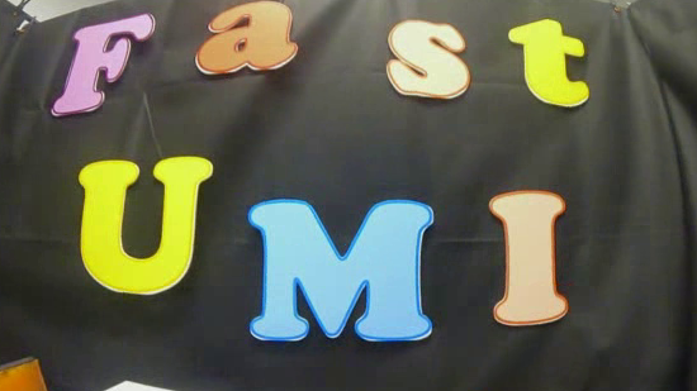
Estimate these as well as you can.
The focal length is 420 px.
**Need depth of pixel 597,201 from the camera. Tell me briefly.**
26.5 inches, roughly.

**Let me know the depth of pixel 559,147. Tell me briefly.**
Looks like 28.1 inches.

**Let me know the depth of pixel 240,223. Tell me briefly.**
27.4 inches from the camera.

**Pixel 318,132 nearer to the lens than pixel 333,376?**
nope

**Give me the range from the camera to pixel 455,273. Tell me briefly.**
Maybe 26.2 inches.

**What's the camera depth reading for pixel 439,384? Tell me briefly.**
Estimated at 24.3 inches.

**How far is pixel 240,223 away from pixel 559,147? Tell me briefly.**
The distance is about 24.7 inches.

